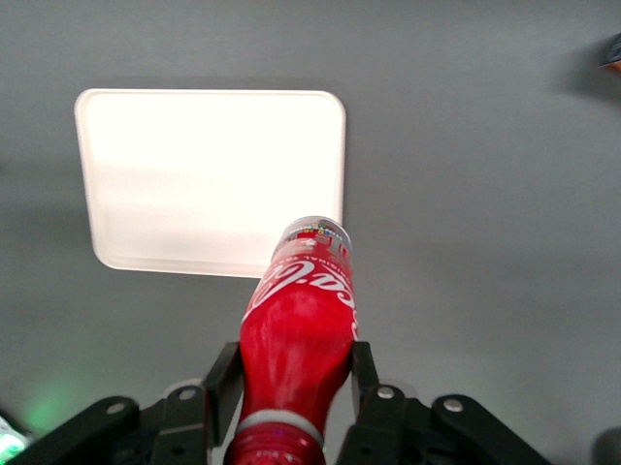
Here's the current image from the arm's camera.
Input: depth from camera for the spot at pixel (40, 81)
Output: 52.8 centimetres
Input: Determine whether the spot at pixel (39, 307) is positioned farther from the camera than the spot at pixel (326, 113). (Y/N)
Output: Y
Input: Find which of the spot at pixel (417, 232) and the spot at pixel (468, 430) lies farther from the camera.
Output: the spot at pixel (417, 232)
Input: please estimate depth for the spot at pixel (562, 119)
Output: 47.9 centimetres
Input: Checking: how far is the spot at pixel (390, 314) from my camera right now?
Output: 57.0 centimetres
